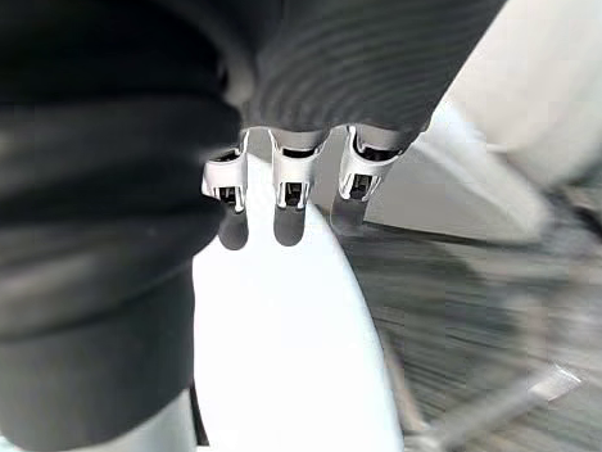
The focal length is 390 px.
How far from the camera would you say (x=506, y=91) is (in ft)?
1.18

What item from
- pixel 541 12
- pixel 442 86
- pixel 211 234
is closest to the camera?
pixel 211 234

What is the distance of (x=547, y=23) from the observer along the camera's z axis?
33.8 centimetres

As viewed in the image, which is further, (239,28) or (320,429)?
(320,429)

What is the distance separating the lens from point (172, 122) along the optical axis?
0.05 metres

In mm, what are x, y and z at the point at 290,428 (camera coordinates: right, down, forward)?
(-5, 99, 183)

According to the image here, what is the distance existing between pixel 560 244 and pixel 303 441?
1.931 ft

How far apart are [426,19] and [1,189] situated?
6.6 cm

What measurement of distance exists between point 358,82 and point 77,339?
66 millimetres

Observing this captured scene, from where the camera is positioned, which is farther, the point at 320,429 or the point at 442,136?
the point at 442,136

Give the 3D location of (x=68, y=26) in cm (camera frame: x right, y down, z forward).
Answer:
(-2.4, -2.1, 4.1)

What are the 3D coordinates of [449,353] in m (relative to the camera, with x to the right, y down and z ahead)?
(0.259, 0.224, 0.686)

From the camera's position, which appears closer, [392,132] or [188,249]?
[188,249]

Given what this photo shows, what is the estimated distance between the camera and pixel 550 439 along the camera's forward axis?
55.3 cm

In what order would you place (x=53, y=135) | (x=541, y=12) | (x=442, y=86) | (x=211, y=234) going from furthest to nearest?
(x=541, y=12) → (x=442, y=86) → (x=211, y=234) → (x=53, y=135)

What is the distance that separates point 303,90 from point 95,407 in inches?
2.55

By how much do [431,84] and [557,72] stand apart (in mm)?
338

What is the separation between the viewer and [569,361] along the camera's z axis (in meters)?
0.57

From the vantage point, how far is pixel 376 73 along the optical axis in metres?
0.08

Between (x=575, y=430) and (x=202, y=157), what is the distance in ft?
2.23

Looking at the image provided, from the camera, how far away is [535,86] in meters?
0.35

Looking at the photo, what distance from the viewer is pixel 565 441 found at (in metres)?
0.54

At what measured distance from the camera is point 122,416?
5.7 cm
